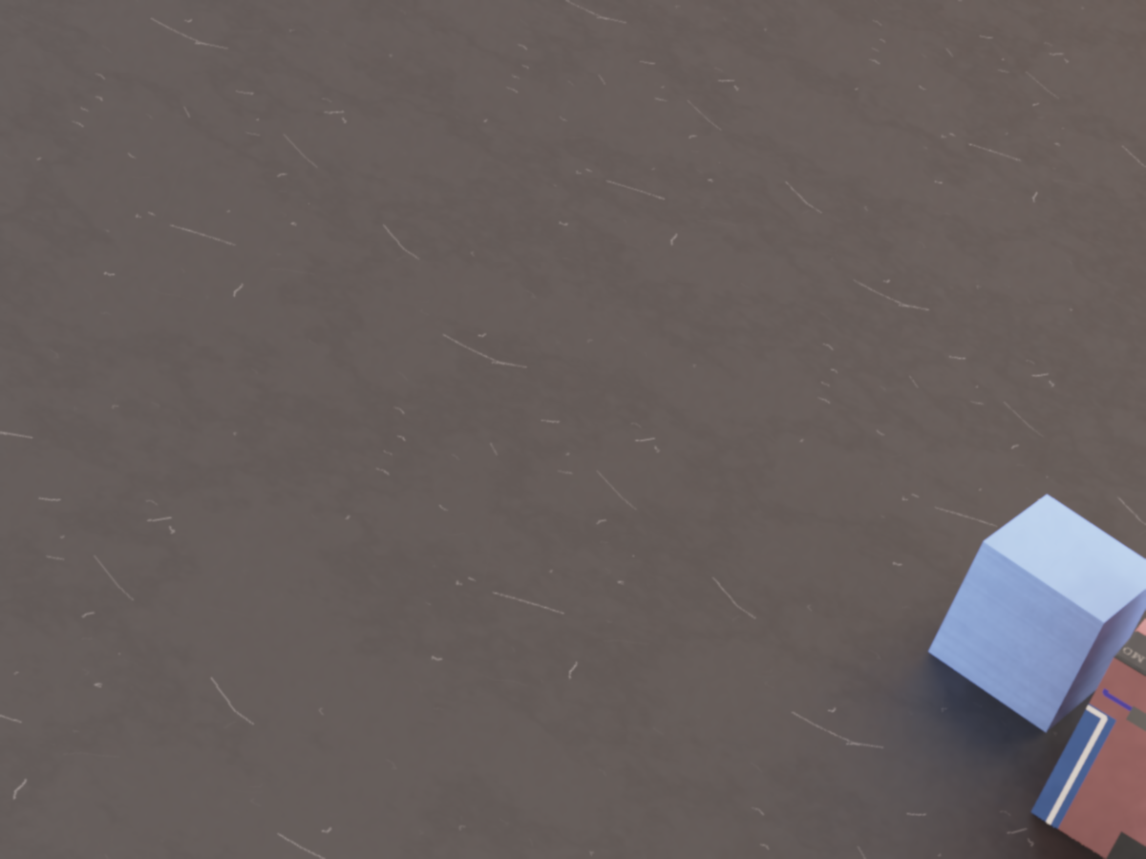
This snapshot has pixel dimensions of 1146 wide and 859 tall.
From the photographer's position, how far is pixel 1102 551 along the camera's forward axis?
4.284 feet

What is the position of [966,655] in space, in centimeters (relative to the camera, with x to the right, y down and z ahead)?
(14.0, 8.0, 130.3)

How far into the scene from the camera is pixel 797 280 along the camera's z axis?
1.499 meters

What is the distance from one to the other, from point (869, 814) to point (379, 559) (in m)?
0.187

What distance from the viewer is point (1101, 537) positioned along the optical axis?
1313 mm

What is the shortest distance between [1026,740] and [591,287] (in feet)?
0.890

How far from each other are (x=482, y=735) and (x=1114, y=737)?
0.702 ft

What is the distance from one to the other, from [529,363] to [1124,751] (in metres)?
0.286

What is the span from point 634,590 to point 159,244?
229 millimetres

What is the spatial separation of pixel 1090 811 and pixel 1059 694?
59 mm

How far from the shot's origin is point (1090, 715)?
1.227 metres

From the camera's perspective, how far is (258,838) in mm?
1109

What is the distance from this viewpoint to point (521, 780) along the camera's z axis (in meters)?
1.174

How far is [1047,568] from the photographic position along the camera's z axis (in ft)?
4.213

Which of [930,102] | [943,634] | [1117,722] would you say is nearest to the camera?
[1117,722]

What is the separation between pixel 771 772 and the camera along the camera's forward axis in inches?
48.11

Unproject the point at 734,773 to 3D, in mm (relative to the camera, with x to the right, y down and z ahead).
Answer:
(54, 114, 1215)

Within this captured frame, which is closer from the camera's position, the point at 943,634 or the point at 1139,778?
the point at 1139,778

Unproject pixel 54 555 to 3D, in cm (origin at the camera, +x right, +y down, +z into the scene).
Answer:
(-16.8, 4.1, 118.8)

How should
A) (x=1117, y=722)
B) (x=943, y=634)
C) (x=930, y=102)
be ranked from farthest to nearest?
(x=930, y=102), (x=943, y=634), (x=1117, y=722)

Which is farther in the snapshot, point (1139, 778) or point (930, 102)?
point (930, 102)

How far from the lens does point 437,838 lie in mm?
1137

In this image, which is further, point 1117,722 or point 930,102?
point 930,102
